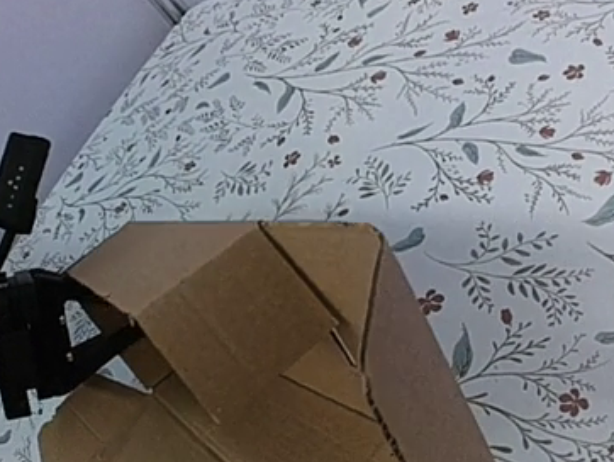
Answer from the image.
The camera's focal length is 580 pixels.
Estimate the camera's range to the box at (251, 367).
I'd estimate 15.7 cm.
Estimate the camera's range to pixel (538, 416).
I'd estimate 25.8 cm.
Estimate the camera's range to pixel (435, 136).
I'd estimate 40.9 cm.
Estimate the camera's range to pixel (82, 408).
I'd estimate 32.3 cm.
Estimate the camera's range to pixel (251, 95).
I'd estimate 58.0 cm.
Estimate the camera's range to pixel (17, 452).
I'd estimate 42.7 cm.
